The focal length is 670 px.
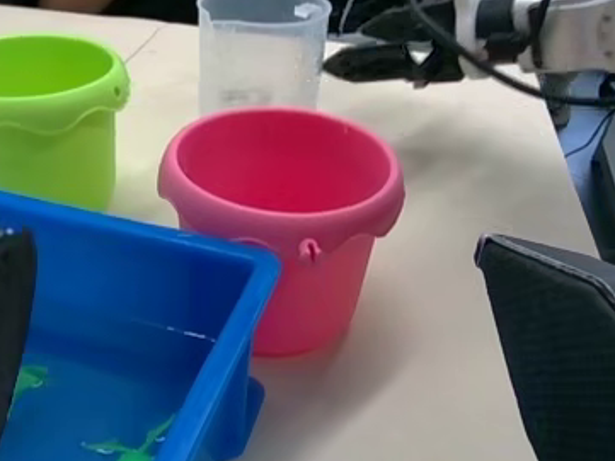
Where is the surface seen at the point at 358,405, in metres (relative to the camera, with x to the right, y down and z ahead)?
(0.024, 0.083, 0.323)

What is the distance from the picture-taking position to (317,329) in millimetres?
329

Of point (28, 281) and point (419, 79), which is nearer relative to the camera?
point (28, 281)

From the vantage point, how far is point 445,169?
518 millimetres

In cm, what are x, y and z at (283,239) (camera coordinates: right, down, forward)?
(-1.1, 0.4, 28.6)

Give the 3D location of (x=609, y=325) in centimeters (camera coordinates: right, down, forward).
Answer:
(3.1, 1.0, 7.4)

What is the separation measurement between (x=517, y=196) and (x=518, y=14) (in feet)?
0.41

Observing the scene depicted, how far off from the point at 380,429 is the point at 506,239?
230 millimetres

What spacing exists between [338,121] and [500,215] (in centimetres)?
16.3

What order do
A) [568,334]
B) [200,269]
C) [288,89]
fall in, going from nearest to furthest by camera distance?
[568,334]
[200,269]
[288,89]

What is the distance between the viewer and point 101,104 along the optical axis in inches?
14.54

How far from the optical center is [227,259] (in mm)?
278

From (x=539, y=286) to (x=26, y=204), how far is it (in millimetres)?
261

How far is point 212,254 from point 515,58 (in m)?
0.31

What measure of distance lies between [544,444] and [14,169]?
0.35m

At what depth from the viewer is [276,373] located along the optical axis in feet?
1.09

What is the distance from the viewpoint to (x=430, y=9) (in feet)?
1.62

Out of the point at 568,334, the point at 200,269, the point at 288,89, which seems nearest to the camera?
the point at 568,334

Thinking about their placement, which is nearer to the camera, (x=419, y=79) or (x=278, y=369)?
(x=278, y=369)

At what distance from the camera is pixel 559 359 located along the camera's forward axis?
0.274ft

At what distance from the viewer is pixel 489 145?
0.56 meters

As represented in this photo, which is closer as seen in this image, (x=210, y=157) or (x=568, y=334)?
(x=568, y=334)

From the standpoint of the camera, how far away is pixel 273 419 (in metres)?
0.31
